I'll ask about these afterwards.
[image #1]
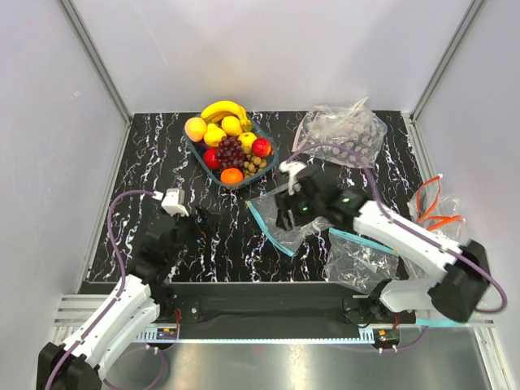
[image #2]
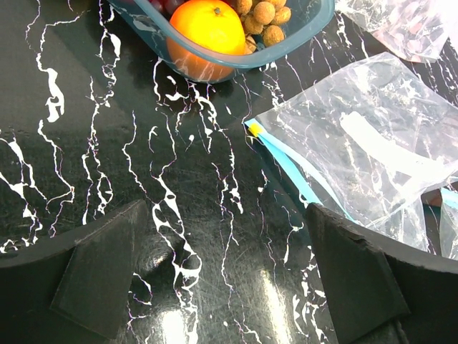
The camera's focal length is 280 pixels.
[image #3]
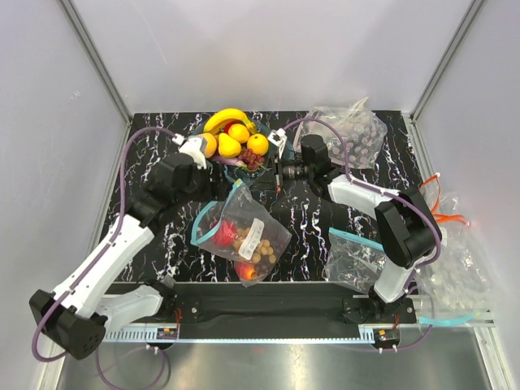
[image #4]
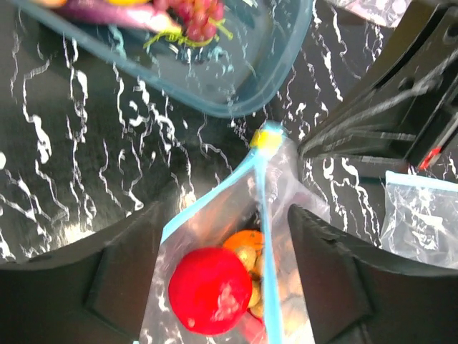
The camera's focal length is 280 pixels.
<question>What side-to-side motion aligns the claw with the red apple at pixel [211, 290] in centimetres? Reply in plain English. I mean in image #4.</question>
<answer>The side offset from the fingertips to the red apple at pixel [211, 290] works out to 1.5 centimetres to the left.</answer>
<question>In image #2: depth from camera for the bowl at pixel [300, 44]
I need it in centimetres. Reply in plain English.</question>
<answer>The camera sees the bowl at pixel [300, 44] at a depth of 27.9 centimetres.</answer>
